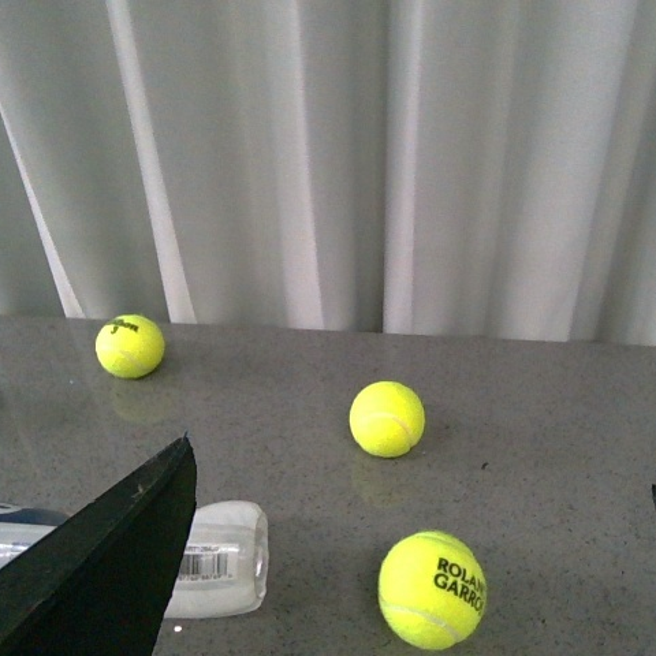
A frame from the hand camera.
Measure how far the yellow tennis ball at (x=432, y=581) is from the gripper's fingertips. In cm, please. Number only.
25.2
